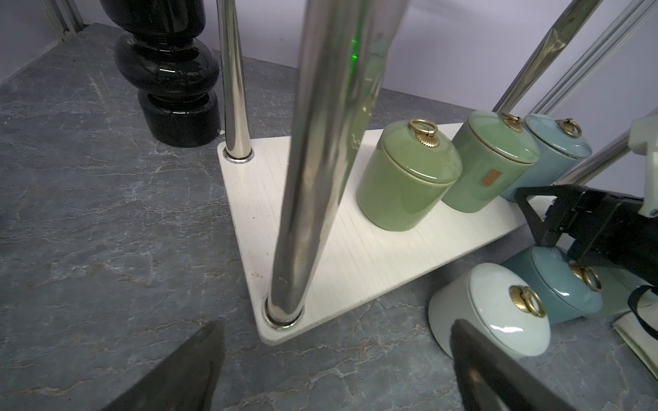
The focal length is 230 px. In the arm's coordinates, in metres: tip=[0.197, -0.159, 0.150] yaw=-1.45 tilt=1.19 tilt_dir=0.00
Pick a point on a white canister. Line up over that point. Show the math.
White canister: pixel (487, 297)
Where the gripper would land: (287, 373)
Offset right in the image: about 0.151 m
Offset up in the image: about 0.044 m
Image right, in the arm's axes = (cos(yaw), sin(yaw)) = (cos(-1.45), sin(-1.45)) = (0.121, -0.993)
Image up, in the arm's axes = (-sin(yaw), cos(yaw)) = (0.993, 0.121)
Move = offset right * image right + offset up * image up = 0.151 * (0.121, -0.993) + 0.044 * (0.993, 0.121) = (0.062, -0.145) m
Target = tip + move = (0.197, -0.159) + (0.062, -0.145) = (0.259, -0.304) m
Distance to move = sqrt(0.062^2 + (-0.145)^2) = 0.158 m
Lined up before the move (within 0.02 m)? 0.158 >= 0.02, so no
